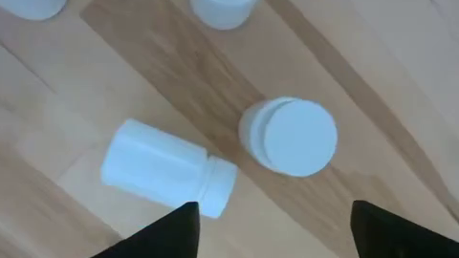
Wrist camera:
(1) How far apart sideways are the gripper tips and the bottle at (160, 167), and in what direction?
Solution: 59 mm left
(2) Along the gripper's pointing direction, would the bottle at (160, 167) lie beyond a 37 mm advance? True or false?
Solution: true
